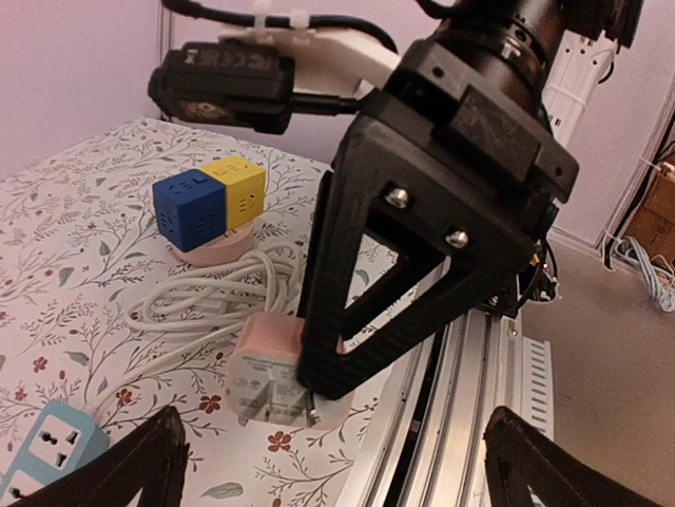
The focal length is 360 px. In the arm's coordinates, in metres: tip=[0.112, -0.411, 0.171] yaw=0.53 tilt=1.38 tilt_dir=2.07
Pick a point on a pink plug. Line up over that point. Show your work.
Pink plug: at (264, 391)
Where the gripper would land: below the image
Gap right in the image ≈ -0.022 m
Gap up in the image ≈ 0.016 m
Image right, in the arm's axes = (cos(yaw), sin(yaw)) = (cos(0.53), sin(0.53)) = (0.863, 0.506)
Image up, in the arm's axes = (-sin(yaw), cos(yaw)) = (-0.506, 0.863)
Move = gap right × image right + gap up × image up = -0.022 × (0.863, 0.506) + 0.016 × (-0.506, 0.863) = (-0.027, 0.003) m
New position = tip + move = (0.112, -0.411) + (-0.027, 0.003) = (0.085, -0.408) m
Length of the move = √((-0.027)² + 0.003²) = 0.027 m
Lined up before the move (within 0.02 m)? 0.027 ≥ 0.02, so no
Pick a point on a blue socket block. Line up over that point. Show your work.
Blue socket block: at (188, 198)
Where the gripper would land: below the image
Gap right in the image ≈ -0.130 m
Gap up in the image ≈ 0.250 m
Image right, in the arm's axes = (cos(yaw), sin(yaw)) = (cos(0.53), sin(0.53)) = (0.863, 0.506)
Image up, in the arm's axes = (-sin(yaw), cos(yaw)) = (-0.506, 0.863)
Move = gap right × image right + gap up × image up = -0.130 × (0.863, 0.506) + 0.250 × (-0.506, 0.863) = (-0.239, 0.150) m
New position = tip + move = (0.112, -0.411) + (-0.239, 0.150) = (-0.127, -0.261) m
Length of the move = √((-0.239)² + 0.150²) = 0.282 m
Lined up before the move (within 0.02 m)? 0.282 ≥ 0.02, so no
